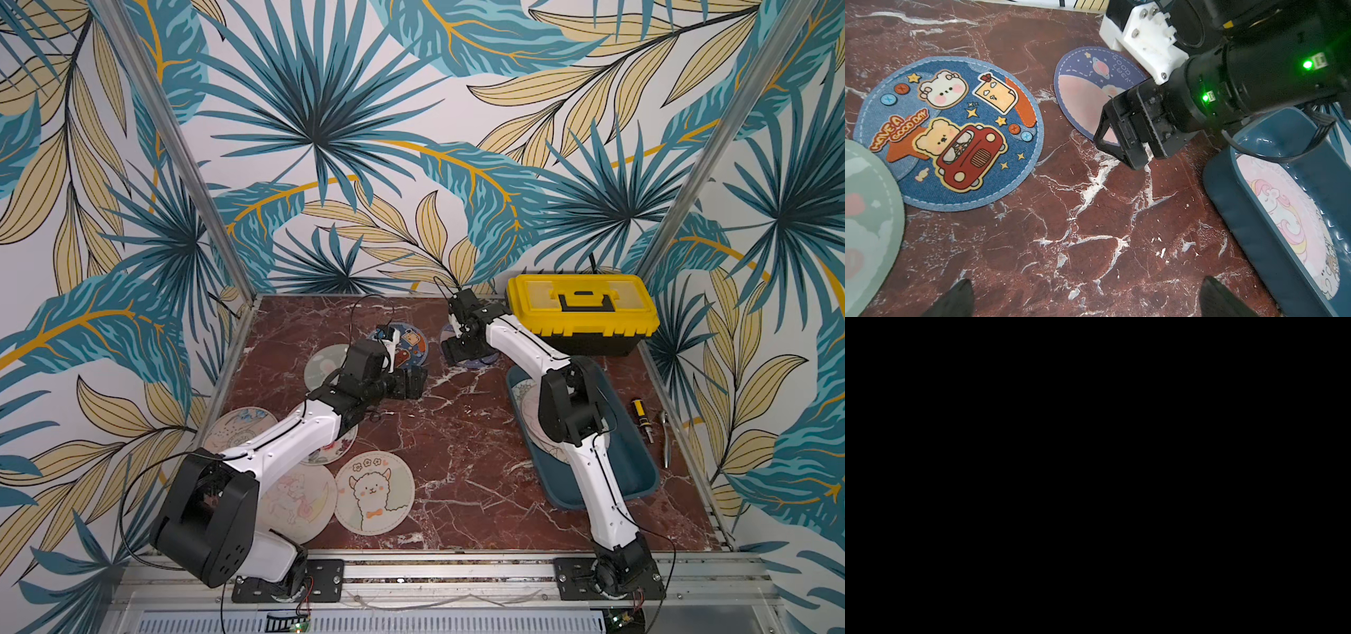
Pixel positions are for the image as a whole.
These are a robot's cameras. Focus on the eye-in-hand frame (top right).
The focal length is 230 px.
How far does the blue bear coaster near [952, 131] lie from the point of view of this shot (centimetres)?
24.0 cm
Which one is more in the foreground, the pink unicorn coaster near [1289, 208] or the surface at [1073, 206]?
the surface at [1073, 206]
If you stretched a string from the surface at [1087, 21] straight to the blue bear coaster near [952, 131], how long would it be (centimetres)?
29.8 cm
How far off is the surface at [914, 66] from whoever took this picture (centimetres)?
25.1 cm
